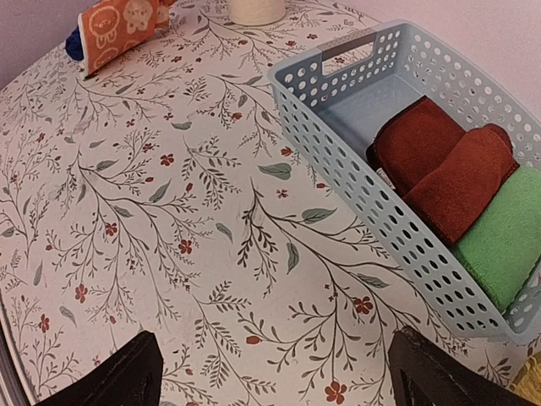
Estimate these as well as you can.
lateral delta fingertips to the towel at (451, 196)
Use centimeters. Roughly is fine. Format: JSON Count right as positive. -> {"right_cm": 14}
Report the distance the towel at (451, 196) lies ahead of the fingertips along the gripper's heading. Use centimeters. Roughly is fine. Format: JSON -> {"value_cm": 11}
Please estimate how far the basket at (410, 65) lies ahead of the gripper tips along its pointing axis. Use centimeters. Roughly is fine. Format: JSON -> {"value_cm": 29}
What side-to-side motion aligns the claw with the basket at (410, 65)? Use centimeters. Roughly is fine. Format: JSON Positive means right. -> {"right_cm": 18}
